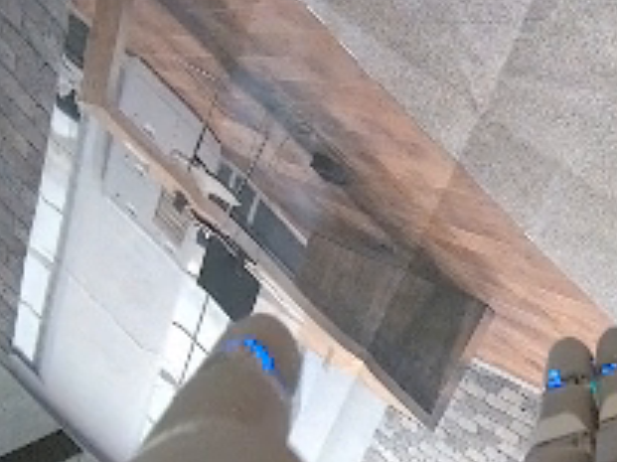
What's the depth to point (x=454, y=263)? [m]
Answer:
About 0.511 meters.
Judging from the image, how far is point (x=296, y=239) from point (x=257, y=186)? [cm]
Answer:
About 6.1 centimeters.
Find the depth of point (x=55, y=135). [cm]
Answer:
About 82.6 centimeters.
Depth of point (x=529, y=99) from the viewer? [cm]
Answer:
About 45.4 centimeters.
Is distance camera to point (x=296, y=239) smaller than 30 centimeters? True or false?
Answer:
False.
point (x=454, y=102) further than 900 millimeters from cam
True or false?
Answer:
False.
